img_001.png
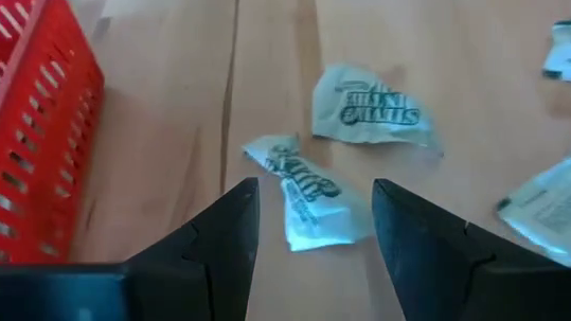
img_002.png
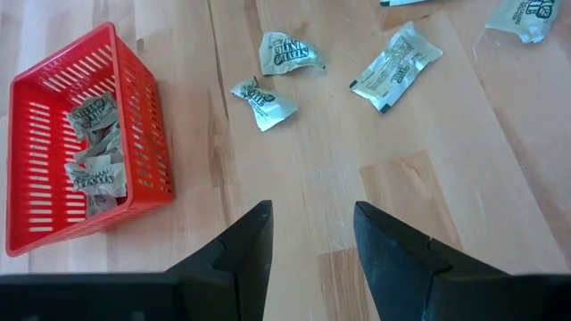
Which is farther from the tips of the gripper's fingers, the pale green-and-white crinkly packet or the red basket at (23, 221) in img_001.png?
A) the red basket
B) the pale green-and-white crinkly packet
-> A)
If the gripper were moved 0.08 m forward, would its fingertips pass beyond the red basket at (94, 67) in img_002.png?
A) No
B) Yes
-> A)
